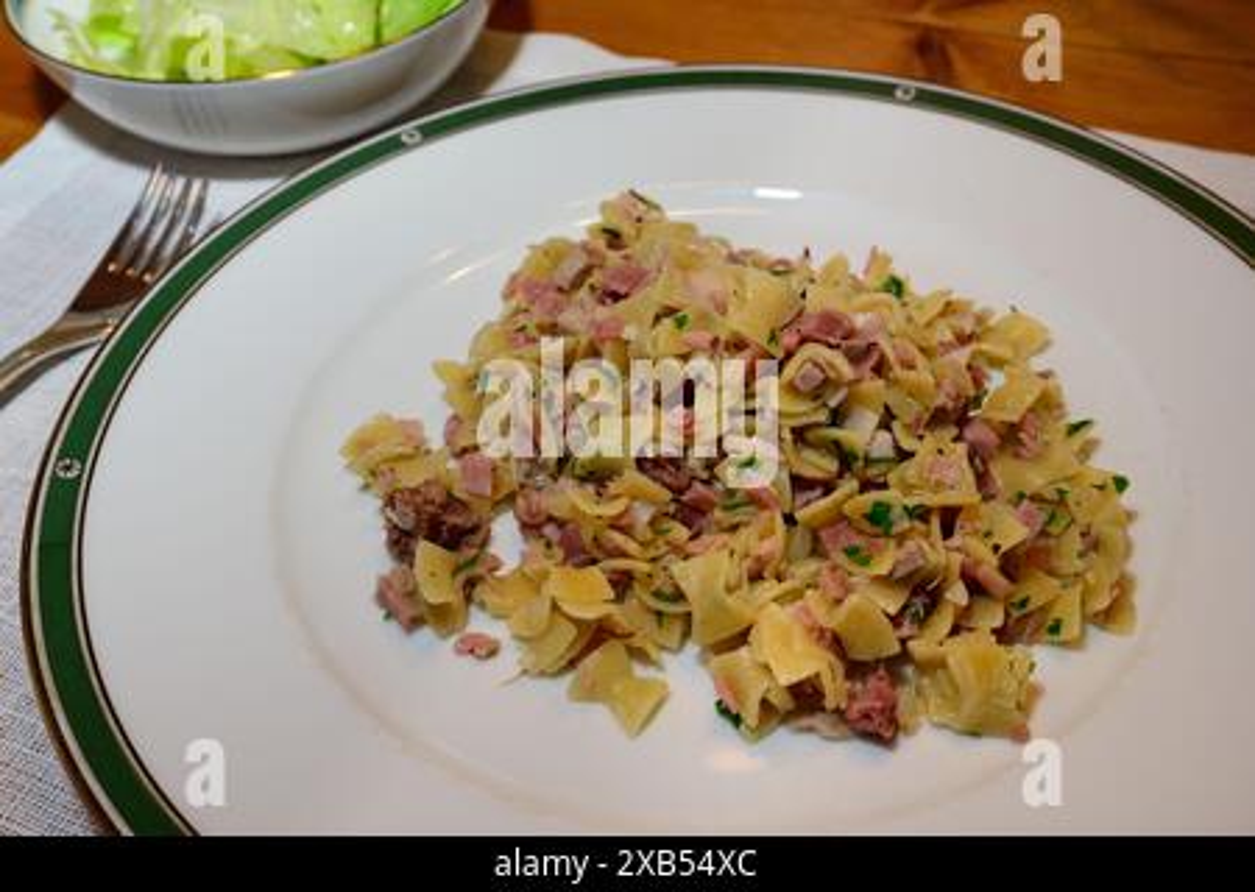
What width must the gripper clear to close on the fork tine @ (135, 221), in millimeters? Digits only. 5
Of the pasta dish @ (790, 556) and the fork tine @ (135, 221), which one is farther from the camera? fork tine
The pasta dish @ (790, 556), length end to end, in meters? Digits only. 0.175
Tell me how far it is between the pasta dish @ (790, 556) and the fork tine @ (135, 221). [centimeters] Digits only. 21.6
